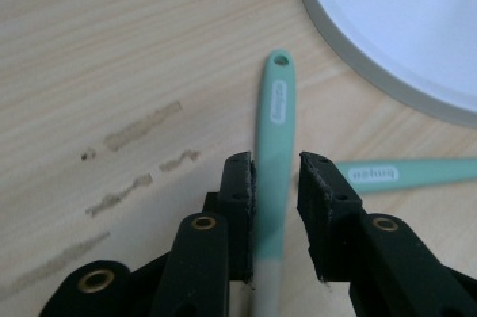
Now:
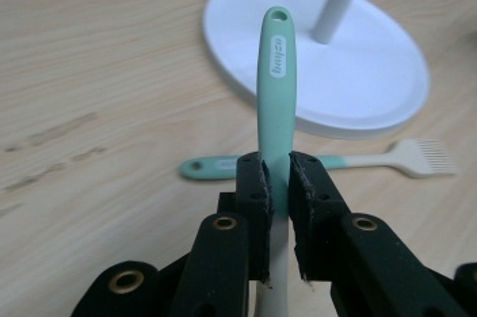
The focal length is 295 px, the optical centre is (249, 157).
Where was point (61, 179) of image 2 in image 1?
[152, 197]
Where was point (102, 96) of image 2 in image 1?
[185, 77]
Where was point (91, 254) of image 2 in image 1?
hidden
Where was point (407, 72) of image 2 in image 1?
out of view
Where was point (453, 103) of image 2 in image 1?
out of view
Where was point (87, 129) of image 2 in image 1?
[174, 125]
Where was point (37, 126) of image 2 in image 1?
[112, 123]
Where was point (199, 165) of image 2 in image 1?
hidden
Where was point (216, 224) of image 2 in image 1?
on the gripper
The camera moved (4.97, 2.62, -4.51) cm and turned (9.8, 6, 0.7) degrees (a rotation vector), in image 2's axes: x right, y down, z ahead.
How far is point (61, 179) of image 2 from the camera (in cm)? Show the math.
Match in image 1: (152, 197)
Lens distortion: small
Without the rotation = (152, 197) rotated by (-9.8, -6, -0.7) degrees = (112, 255)
Disparity in y = 255 − 179 = 76 px
Pixels from centre = 255 − 157 = 98 px
Depth = (focal length × move down − pixels from centre × move ahead) / disparity = (295 × 2.62 − 98 × (-4.51)) / 76 = (772.9 − (-441.98)) / 76 = 1214.88 / 76 = 16.0 cm
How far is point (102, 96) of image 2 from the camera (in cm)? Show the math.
Match in image 1: (185, 77)
Lens distortion: small
Without the rotation = (185, 77) rotated by (-9.8, -6, -0.7) degrees = (154, 129)
Disparity in x = 154 − 102 = 52 px
Pixels from centre = 154 − 249 = -95 px
Depth = (focal length × move right − pixels from centre × move ahead) / disparity = (295 × 4.97 − (-95) × (-4.51)) / 52 = (1466.15 − 428.45) / 52 = 1037.7 / 52 = 20.0 cm
